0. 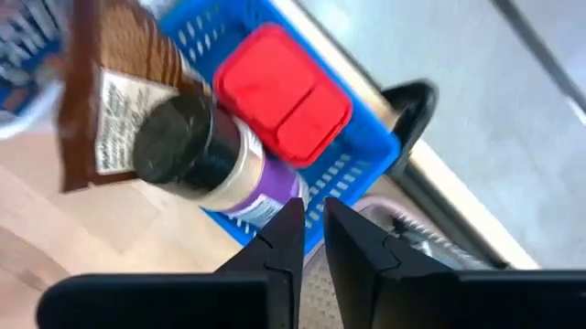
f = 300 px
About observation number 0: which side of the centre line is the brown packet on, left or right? left
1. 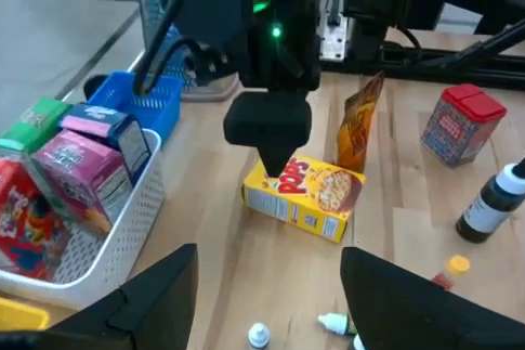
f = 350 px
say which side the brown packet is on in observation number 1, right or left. right
